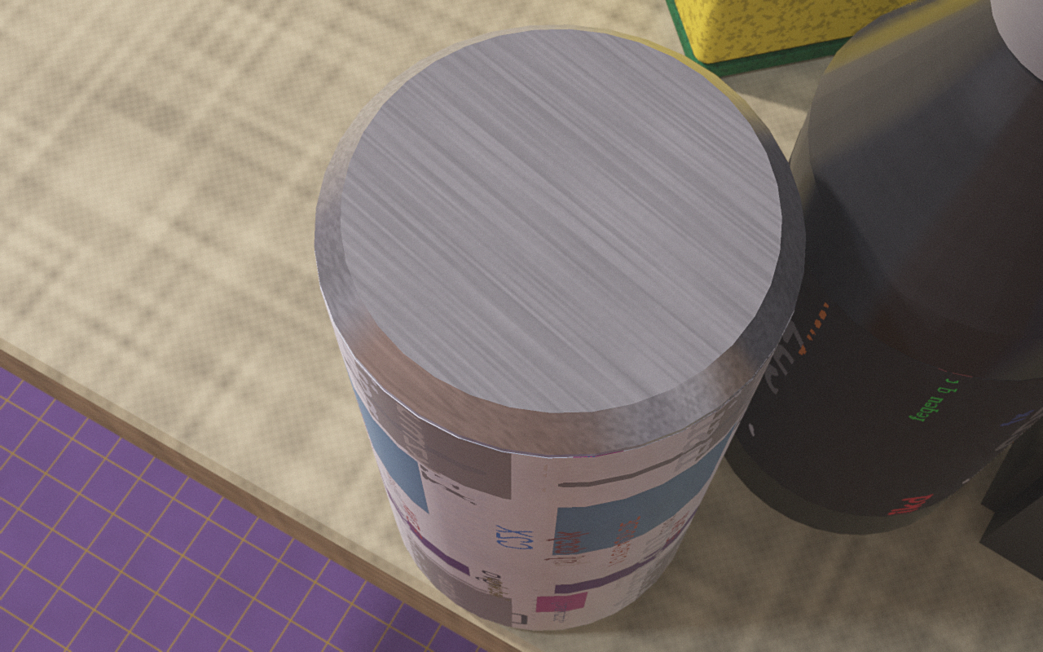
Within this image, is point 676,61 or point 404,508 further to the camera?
point 404,508

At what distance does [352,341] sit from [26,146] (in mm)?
190

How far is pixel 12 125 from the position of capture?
0.309 metres

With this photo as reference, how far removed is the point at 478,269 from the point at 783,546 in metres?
0.138

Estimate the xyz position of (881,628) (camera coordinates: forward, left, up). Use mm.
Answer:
(257, -76, -64)

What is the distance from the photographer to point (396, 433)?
0.168 metres

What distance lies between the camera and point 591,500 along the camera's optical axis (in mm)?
168

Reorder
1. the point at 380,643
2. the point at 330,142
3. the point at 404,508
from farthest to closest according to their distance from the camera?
the point at 380,643 > the point at 330,142 > the point at 404,508

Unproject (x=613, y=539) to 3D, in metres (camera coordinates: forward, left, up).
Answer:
(0.190, -0.015, -0.034)

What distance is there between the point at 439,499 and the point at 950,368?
8.0cm

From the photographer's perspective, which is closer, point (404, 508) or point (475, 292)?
point (475, 292)

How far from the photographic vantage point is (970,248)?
0.544 feet

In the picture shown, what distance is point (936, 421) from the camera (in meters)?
0.202

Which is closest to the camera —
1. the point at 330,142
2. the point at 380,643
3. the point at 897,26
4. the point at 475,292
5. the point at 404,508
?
the point at 475,292

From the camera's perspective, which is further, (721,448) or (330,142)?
(330,142)

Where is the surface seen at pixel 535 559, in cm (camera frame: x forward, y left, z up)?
(19.7, -0.2, -3.8)

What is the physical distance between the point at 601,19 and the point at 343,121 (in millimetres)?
75

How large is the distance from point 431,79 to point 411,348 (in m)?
0.041

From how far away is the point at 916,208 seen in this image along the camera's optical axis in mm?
168

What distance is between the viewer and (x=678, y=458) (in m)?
0.163

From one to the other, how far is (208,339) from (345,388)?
3.5 cm

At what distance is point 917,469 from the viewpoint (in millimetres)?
223

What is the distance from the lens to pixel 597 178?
161mm
